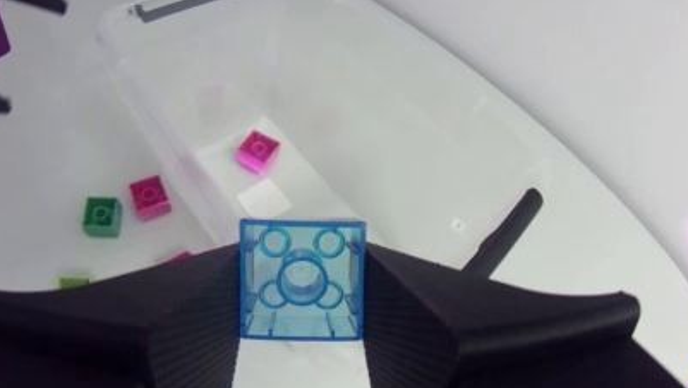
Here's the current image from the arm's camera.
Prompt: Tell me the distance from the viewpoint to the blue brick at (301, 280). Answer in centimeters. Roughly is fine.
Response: 10 cm

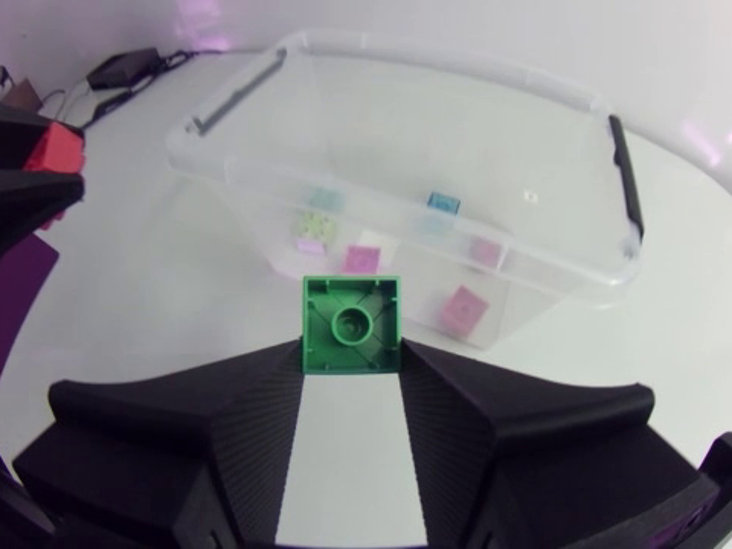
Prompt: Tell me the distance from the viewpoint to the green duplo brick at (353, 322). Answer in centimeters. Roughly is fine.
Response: 11 cm

